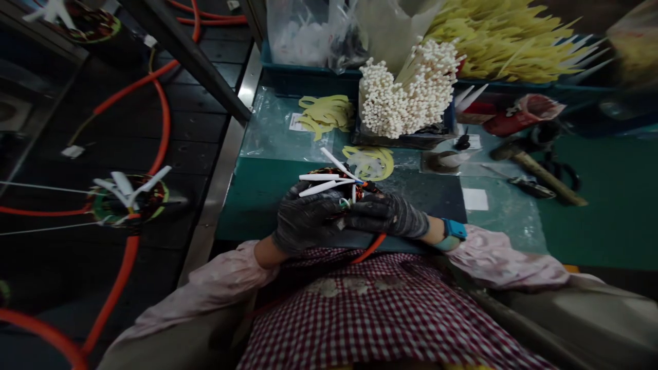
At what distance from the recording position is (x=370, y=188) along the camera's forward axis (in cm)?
25.7

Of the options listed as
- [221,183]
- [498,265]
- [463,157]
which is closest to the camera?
[498,265]

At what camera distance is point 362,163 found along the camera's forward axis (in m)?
0.36

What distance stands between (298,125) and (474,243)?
447mm

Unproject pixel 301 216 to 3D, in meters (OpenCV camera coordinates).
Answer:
(-0.035, 0.056, 0.221)

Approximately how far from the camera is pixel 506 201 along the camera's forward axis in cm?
35.3

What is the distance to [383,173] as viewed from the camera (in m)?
0.35

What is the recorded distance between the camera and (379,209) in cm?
20.8

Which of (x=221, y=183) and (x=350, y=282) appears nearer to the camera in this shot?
(x=350, y=282)

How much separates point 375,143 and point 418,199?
18.8 cm

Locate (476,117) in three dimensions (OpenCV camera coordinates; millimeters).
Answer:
(343, -209, 369)

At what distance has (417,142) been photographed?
35.7cm

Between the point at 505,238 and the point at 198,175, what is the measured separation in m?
0.58

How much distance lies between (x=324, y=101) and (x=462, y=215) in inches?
18.16

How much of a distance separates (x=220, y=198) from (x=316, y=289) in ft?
0.95

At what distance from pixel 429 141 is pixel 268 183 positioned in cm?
37.2

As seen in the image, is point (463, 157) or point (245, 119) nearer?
point (463, 157)

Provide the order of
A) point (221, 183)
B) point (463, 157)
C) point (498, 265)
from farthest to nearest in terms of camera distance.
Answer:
point (221, 183)
point (463, 157)
point (498, 265)

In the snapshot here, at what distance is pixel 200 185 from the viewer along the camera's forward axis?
35.0 centimetres

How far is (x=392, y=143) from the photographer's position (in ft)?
1.19

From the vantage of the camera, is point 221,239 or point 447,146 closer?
point 221,239

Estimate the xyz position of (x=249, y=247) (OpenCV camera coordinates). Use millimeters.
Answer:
(-127, 136, 268)

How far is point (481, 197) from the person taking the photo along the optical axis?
0.38 metres
